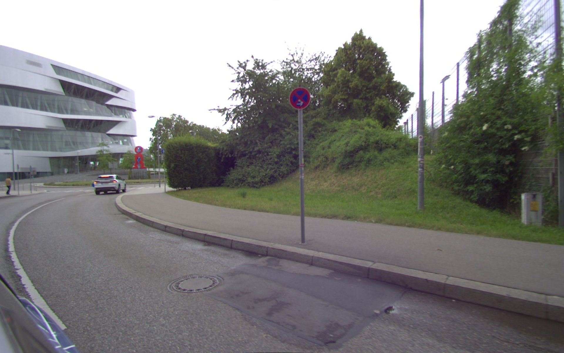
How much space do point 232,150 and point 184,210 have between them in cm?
1559

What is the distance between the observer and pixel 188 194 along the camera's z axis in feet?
64.5

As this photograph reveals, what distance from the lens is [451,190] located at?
445 inches

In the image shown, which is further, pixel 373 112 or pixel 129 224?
pixel 373 112

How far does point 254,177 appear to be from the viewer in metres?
22.8

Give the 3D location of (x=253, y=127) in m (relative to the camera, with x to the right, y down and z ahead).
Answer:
(-2.05, -4.01, 25.11)

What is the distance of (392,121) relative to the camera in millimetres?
24909

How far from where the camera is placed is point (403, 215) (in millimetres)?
8181

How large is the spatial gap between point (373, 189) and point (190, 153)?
1451 cm

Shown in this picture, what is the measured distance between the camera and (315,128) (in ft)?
82.6

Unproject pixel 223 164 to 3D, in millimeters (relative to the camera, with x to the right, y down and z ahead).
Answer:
(-5064, -972, 27685)

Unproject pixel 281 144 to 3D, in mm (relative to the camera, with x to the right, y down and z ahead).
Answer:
(304, -2483, 24509)

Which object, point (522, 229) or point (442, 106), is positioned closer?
point (522, 229)

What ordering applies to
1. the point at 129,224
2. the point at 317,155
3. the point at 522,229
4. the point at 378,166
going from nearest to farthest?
the point at 522,229, the point at 129,224, the point at 378,166, the point at 317,155

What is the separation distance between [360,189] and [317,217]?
5876mm

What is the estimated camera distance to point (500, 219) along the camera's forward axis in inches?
284

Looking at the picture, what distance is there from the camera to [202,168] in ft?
78.2

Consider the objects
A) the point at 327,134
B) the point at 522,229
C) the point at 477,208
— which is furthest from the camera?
the point at 327,134

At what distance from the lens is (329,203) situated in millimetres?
12280

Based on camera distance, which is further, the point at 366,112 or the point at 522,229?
the point at 366,112

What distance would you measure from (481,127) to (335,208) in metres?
5.18

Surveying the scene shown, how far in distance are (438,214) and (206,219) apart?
22.1 ft

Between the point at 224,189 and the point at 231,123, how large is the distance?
719 cm
